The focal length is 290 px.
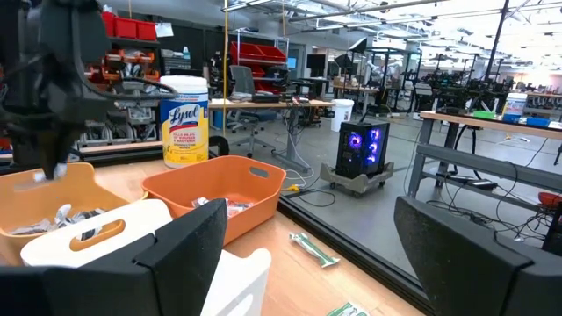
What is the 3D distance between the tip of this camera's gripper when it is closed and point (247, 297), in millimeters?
156

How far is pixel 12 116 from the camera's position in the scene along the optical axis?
31.0 cm

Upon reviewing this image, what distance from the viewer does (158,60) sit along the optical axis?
6.702 feet

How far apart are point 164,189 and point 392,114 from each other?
4807 mm

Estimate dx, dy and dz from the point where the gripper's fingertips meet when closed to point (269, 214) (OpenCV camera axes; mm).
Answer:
(-32, 73, 360)

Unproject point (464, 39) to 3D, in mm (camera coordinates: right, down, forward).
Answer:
(3074, -2013, 4757)

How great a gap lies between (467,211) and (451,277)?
258.9 cm

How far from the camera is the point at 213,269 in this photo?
93mm

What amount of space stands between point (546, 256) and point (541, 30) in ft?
18.91

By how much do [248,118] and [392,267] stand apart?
9.685ft

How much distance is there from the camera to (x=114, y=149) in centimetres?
73.7

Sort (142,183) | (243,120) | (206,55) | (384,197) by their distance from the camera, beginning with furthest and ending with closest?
(206,55), (243,120), (384,197), (142,183)

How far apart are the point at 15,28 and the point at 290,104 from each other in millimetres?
2425

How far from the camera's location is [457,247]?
7.3 centimetres

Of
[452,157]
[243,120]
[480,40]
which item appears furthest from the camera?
[480,40]

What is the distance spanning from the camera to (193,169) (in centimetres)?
48.8

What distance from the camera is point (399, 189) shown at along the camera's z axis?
8.969ft

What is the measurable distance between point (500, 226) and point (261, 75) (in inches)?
115.44

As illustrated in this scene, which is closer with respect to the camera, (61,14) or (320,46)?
(61,14)

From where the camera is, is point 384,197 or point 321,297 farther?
point 384,197

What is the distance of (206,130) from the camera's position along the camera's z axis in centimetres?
69.7

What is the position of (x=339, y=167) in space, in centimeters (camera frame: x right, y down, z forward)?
(52.5, 7.5, 261.3)

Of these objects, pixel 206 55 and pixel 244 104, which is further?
pixel 206 55

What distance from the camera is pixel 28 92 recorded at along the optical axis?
1.020 feet

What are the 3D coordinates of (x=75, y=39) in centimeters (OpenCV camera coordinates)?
(-21.2, -12.2, 28.8)

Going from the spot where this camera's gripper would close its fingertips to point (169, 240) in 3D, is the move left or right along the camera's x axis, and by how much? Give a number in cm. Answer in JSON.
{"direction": "left", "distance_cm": 3.9}

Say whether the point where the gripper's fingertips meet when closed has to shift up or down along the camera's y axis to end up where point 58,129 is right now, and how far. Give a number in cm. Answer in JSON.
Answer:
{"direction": "up", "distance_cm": 5.5}
